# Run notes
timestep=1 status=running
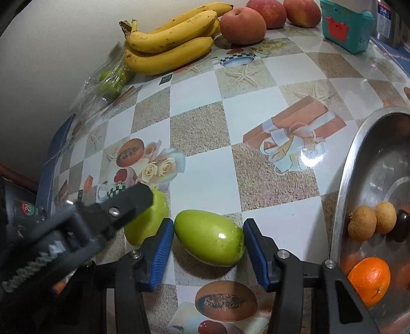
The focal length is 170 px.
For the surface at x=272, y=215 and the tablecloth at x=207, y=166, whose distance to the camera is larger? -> tablecloth at x=207, y=166
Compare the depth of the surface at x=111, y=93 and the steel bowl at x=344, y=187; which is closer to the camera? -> steel bowl at x=344, y=187
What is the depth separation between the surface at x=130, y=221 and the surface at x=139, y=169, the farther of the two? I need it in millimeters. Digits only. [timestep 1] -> 96
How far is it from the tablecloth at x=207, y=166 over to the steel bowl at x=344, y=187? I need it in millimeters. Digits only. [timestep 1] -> 116
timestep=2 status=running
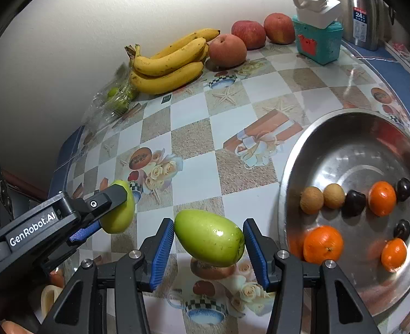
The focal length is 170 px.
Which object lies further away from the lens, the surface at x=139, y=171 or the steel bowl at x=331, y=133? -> surface at x=139, y=171
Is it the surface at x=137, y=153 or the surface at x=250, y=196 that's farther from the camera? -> surface at x=137, y=153
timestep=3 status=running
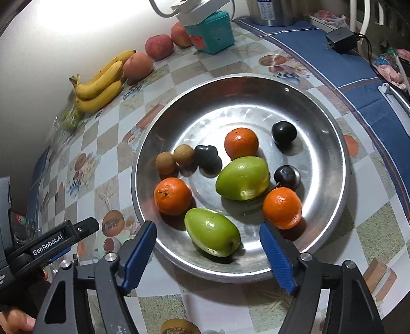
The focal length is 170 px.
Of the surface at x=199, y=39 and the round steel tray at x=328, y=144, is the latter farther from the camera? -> No
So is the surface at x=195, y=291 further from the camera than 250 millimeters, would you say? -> No
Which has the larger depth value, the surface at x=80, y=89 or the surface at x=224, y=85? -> surface at x=80, y=89
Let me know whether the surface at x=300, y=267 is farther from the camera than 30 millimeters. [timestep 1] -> Yes
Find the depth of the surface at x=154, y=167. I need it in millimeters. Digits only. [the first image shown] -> 181
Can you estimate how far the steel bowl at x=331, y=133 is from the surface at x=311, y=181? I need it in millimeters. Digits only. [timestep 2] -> 62
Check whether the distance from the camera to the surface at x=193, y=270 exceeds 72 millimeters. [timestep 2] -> Yes
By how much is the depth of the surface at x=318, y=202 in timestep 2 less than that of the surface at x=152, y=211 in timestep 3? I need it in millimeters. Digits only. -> 44
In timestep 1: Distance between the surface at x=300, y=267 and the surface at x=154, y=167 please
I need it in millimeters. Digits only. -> 165
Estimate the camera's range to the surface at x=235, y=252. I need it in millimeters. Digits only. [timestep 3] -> 143
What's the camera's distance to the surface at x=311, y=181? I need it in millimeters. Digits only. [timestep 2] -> 154
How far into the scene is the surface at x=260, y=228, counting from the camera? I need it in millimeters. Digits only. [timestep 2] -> 161
